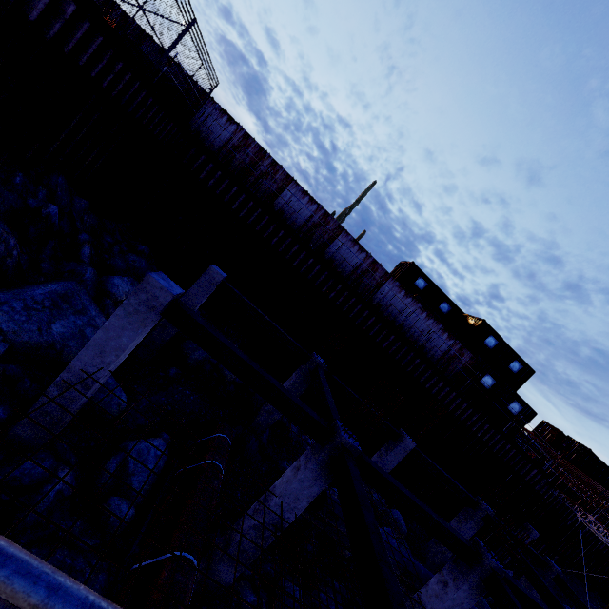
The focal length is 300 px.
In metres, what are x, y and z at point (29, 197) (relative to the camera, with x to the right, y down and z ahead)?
(-7.73, -3.01, 8.57)

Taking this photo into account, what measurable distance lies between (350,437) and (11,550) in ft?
21.6

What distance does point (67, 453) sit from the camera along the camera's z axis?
6.55 metres

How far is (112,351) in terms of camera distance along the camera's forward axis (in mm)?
5797

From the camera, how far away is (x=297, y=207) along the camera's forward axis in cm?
1733

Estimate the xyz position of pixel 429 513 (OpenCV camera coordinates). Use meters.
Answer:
(2.90, 4.85, 7.07)

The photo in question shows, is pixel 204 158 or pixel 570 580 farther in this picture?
pixel 570 580

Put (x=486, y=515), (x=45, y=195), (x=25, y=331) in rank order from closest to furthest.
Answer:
(x=25, y=331)
(x=45, y=195)
(x=486, y=515)

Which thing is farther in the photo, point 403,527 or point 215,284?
point 403,527

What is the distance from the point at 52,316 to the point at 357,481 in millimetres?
8591

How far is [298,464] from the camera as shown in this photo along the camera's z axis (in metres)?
6.91

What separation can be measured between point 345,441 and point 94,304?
851 cm

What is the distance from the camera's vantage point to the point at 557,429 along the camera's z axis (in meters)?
32.8

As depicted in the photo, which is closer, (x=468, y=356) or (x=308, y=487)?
(x=308, y=487)

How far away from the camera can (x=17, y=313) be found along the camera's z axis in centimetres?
732

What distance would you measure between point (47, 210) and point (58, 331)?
3.58m

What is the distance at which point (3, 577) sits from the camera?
548 mm

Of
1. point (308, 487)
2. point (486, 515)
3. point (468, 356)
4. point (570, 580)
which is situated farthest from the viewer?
point (570, 580)

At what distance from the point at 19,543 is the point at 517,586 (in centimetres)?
1075

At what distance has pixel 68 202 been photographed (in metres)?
9.96

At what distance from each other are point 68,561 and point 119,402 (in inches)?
146

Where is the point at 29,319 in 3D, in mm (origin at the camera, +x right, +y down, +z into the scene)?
(-6817, 365, 7535)

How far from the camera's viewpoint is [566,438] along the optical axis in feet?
104
